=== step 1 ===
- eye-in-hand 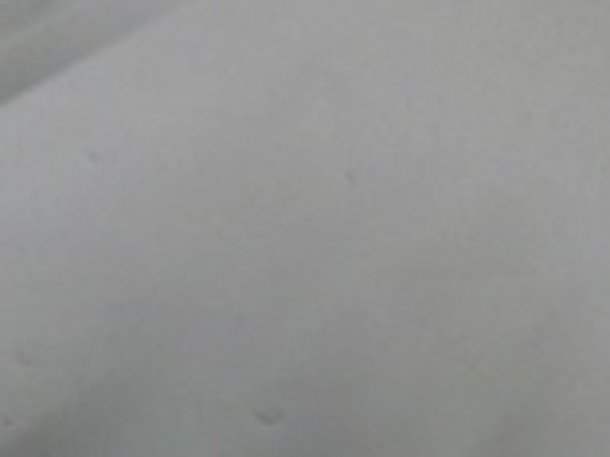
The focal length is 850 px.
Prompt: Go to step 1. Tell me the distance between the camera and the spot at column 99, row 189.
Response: 14.3 cm.

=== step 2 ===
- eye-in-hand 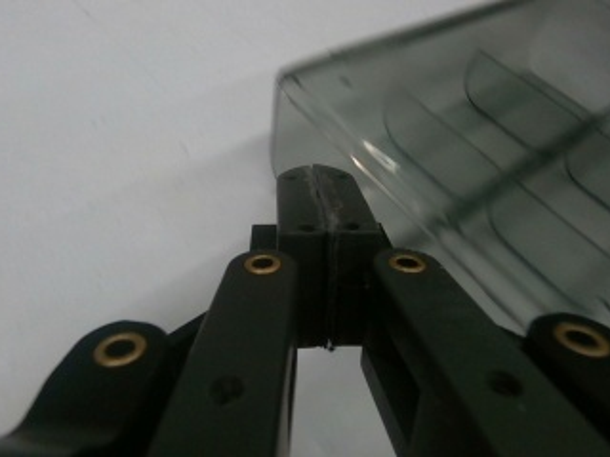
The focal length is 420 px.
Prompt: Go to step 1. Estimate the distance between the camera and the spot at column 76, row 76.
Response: Somewhere near 15.7 cm.

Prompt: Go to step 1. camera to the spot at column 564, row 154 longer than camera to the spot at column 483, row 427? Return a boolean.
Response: True

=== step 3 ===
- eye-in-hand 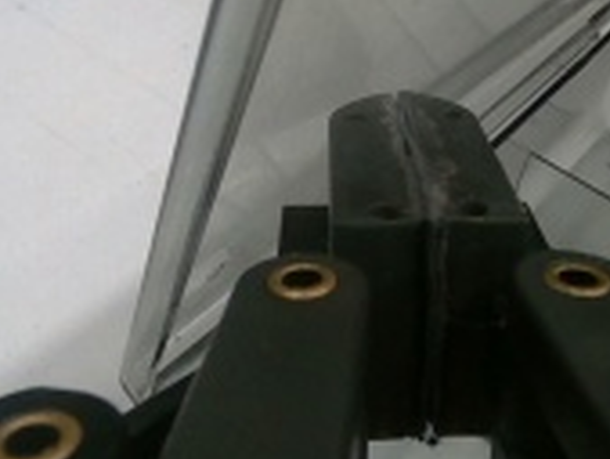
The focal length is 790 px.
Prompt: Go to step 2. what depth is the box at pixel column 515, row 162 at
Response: It's 19.8 cm away.

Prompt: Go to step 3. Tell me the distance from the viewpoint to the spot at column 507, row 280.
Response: Roughly 7.9 cm from the viewpoint.

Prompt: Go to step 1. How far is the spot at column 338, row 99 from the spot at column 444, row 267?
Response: roughly 3.9 cm

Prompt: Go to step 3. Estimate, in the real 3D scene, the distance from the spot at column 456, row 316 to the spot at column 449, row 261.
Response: About 0.6 cm apart.

